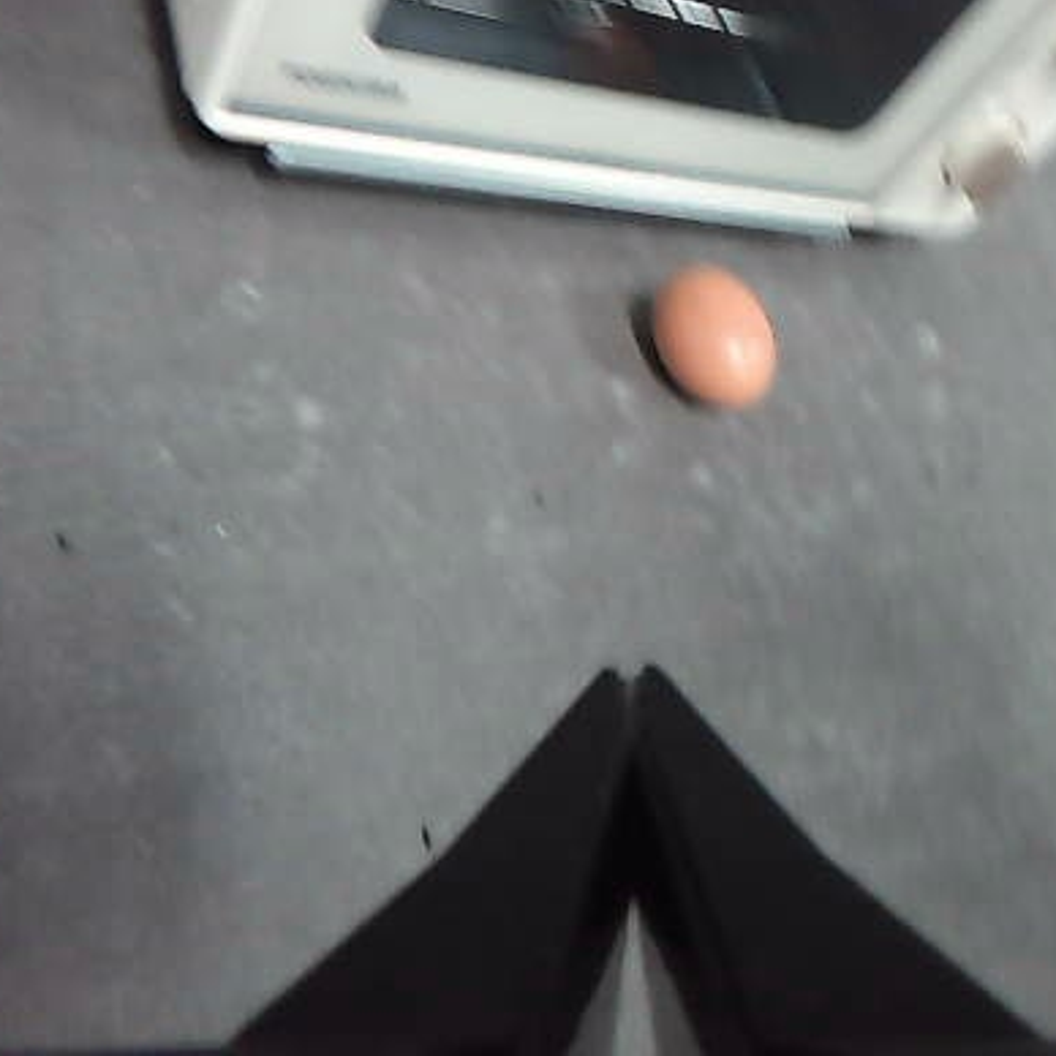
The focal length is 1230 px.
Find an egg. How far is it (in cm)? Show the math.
Location: (711, 322)
Edges: (680, 271), (747, 405)
Span in pixels = √((747 - 680)² + (405 - 271)²) = 150 px
Real span ≈ 5.9 cm
Depth = focal length × real span / span in pixels = 1230 × 5.9 / 150 = 48.4 cm
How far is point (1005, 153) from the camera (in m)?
0.539
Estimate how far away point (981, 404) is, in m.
0.579
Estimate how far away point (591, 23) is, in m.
0.420
